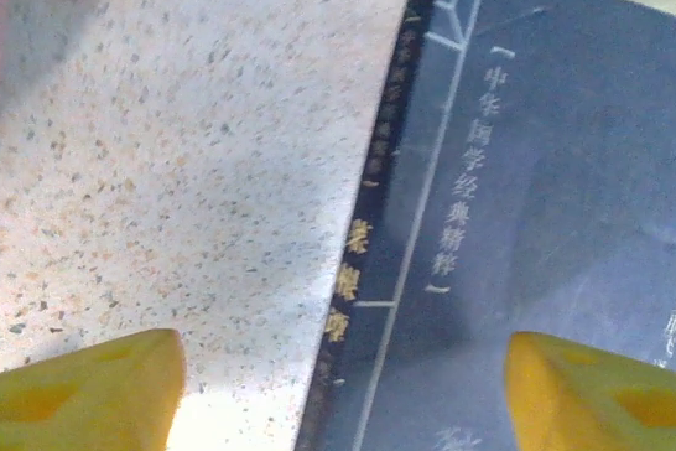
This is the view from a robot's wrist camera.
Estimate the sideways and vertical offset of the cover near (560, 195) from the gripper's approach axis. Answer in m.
It's 0.043 m to the right and 0.027 m up in the gripper's frame.
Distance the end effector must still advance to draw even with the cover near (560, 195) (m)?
Something like 0.017 m.
